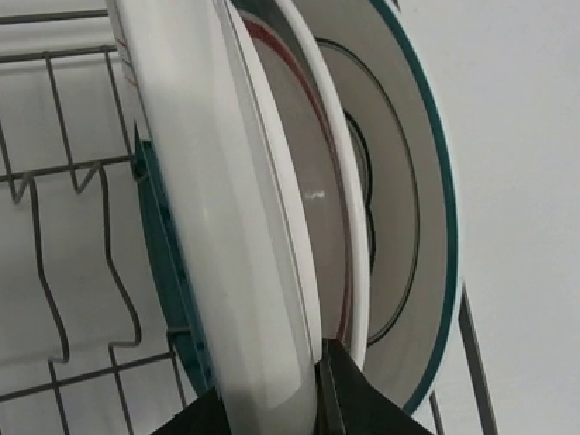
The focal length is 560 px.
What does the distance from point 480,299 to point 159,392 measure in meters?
0.22

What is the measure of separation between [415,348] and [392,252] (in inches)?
1.28

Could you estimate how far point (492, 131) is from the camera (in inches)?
15.62

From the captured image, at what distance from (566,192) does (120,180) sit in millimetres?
313

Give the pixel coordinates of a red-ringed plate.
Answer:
[316,138]

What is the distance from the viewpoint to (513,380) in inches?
14.61

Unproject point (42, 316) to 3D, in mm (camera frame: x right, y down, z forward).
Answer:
(-134, 54, 299)

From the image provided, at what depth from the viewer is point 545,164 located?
0.41 metres

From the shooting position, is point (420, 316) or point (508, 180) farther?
point (508, 180)

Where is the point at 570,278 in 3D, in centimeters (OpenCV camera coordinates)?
(20.6, 4.4, 39.6)

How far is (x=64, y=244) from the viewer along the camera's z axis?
308 millimetres

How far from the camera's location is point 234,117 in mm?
78

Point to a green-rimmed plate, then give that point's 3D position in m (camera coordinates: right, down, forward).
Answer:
(414, 209), at (0.039, -0.002, 0.172)

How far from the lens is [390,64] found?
0.17 metres

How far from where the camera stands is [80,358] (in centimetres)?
30.0

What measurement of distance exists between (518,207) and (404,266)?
25.2 cm

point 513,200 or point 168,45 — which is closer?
point 168,45

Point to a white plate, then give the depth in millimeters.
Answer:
(217, 180), 76 millimeters

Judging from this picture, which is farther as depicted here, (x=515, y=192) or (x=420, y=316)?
(x=515, y=192)

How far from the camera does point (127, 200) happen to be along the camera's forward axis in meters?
0.32

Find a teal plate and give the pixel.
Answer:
[165, 265]
